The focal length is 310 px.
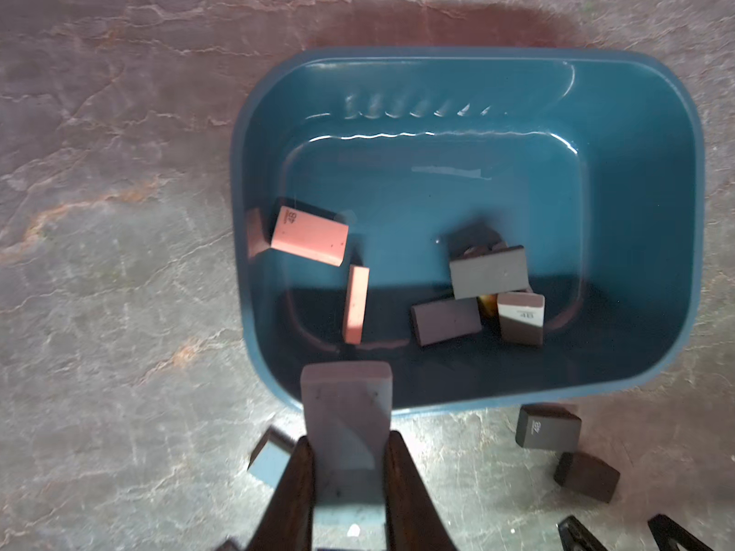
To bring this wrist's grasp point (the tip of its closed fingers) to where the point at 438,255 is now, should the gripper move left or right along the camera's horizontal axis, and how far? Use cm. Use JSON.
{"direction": "right", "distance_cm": 5.4}

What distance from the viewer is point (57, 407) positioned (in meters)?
0.184

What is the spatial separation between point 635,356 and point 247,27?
0.984ft

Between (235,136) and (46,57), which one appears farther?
(46,57)

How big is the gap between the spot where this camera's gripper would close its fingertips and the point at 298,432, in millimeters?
137

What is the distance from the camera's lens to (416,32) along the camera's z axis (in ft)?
0.686

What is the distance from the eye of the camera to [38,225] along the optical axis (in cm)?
17.5

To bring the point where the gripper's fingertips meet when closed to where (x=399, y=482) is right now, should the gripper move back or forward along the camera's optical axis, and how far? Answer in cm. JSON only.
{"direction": "back", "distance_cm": 2.1}

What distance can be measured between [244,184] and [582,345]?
22.8 centimetres

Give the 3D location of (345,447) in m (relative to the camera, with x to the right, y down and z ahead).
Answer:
(-0.006, 0.045, 0.087)

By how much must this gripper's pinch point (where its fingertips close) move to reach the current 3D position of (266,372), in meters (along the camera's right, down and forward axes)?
(-0.041, -0.008, 0.046)

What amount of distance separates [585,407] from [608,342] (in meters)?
0.075

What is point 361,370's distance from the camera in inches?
3.40

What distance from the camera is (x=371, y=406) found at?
0.085 meters

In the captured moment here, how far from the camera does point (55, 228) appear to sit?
17.7 cm

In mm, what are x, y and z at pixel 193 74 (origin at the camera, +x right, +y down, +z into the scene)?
(-109, -117, 186)

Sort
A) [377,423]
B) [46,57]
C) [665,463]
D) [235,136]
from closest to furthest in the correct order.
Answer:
[377,423], [235,136], [46,57], [665,463]

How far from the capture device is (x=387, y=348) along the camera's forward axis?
21.5 cm

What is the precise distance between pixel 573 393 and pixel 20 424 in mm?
329

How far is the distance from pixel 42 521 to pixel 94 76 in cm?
26.6

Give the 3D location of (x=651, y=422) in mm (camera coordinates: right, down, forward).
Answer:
(230, 112, 268)

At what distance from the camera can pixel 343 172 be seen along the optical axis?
203mm

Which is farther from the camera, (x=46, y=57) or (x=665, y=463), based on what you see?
(x=665, y=463)

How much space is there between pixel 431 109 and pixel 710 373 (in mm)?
309

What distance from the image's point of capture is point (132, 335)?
0.190 m

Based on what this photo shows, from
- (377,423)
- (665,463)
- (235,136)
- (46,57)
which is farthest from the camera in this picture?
(665,463)
